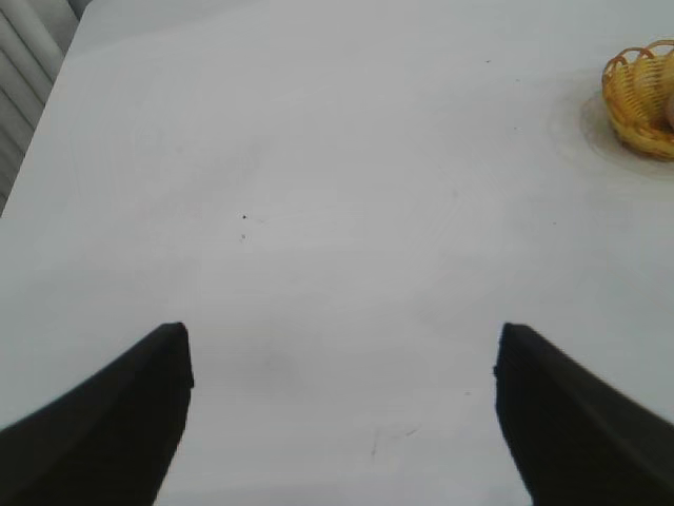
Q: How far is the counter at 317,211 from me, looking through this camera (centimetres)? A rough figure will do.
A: 44 cm
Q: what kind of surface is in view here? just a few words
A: a plain whitish tabletop
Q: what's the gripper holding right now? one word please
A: nothing
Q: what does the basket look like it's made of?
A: it looks like it's woven from wicker or something similar.
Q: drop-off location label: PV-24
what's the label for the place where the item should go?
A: the drop-off label is PV-24.
